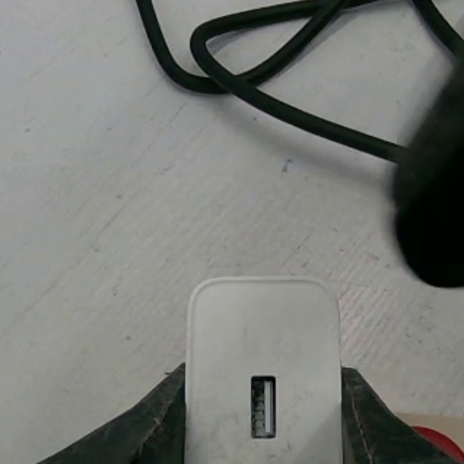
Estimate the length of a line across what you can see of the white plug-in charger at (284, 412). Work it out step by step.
Real span ≈ 3.1 cm
Edges: (187, 412), (340, 412)
Span in the image = 340 - 187 = 153 px
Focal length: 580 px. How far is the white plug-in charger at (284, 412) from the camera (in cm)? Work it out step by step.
Depth = focal length · real span / span in the image = 580 · 3.1 / 153 = 11.8 cm
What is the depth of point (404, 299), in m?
0.226
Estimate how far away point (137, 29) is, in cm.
26.6
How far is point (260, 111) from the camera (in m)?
0.252
